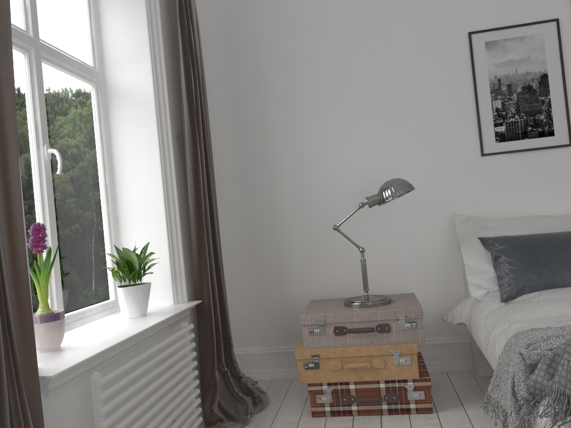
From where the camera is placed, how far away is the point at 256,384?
327 centimetres

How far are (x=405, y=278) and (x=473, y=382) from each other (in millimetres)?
736

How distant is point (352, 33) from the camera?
3341 mm

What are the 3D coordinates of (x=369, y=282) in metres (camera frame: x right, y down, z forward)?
(0.56, 0.46, 3.32)

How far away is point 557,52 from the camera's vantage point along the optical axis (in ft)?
10.2

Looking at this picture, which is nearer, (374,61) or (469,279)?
(469,279)

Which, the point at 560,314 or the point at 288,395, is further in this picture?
the point at 288,395

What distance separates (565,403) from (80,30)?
2710mm

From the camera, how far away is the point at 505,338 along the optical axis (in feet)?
7.08

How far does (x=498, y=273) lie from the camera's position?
8.74ft

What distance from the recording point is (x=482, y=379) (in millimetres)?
2992

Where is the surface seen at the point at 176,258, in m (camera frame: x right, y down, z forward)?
(-0.60, 0.25, 2.72)

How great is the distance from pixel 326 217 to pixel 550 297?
1454mm

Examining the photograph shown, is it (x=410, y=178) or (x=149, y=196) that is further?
(x=410, y=178)

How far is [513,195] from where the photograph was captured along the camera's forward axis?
125 inches

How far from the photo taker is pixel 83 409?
1.74 metres

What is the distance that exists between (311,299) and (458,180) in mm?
1251

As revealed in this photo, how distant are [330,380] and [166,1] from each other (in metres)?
2.36

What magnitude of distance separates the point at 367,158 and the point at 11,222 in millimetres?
2392

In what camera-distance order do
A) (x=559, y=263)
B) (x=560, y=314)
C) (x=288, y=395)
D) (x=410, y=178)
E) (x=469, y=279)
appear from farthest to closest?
(x=410, y=178) → (x=288, y=395) → (x=469, y=279) → (x=559, y=263) → (x=560, y=314)

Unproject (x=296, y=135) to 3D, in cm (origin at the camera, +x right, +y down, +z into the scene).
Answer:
(7, -54, 340)

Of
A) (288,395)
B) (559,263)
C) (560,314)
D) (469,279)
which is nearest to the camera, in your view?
(560,314)

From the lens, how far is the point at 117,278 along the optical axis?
245cm
